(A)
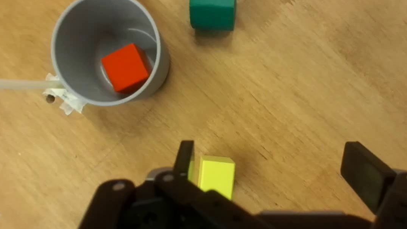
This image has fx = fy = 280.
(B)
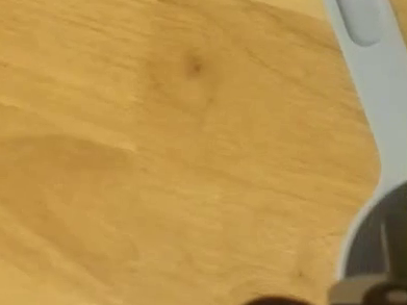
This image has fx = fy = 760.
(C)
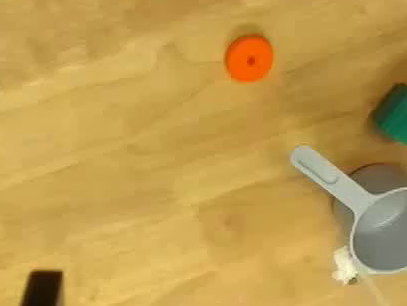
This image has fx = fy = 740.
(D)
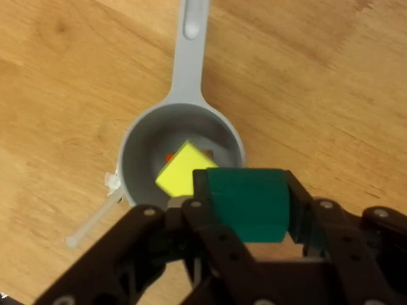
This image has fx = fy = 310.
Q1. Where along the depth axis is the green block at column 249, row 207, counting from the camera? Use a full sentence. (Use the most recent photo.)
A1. The depth of the green block at column 249, row 207 is 143 mm.

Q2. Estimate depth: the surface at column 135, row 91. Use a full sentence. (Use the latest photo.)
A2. The distance from the camera to the surface at column 135, row 91 is 258 mm.

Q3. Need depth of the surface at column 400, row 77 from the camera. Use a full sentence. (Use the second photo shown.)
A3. The estimated depth of the surface at column 400, row 77 from the camera is 213 mm.

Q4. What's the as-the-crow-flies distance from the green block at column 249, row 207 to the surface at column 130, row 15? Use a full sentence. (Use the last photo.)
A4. distance from the green block at column 249, row 207 to the surface at column 130, row 15 is roughly 188 mm

